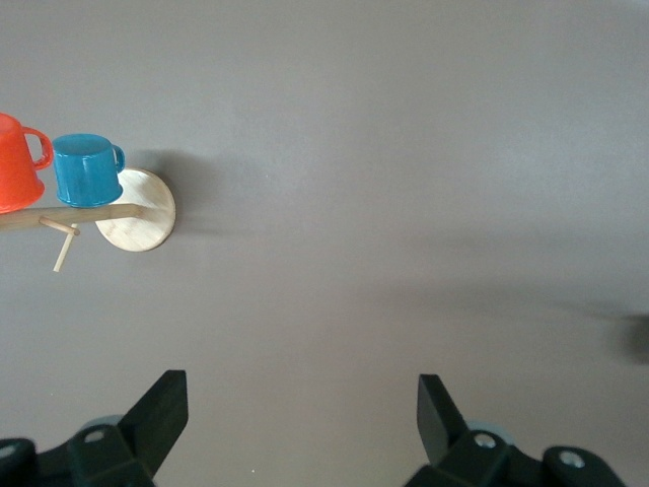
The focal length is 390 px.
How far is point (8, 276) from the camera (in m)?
0.65
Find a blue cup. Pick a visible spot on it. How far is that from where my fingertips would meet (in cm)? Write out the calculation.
Where the fingertips would meet: at (303, 396), depth: about 16.4 cm
Blue cup: at (88, 162), depth: about 46.3 cm
Ahead = object depth - fingertip depth = 46.3 - 16.4 = 29.9 cm
Right of the fingertips: about -27.3 cm
Down from the fingertips: about -16.3 cm
Straight-line distance = sqrt(ahead^2 + right^2 + down^2) = sqrt(29.9^2 + (-27.3)^2 + (-16.3)^2) = 43.6 cm
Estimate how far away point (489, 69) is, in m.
0.57
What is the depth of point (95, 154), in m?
0.47
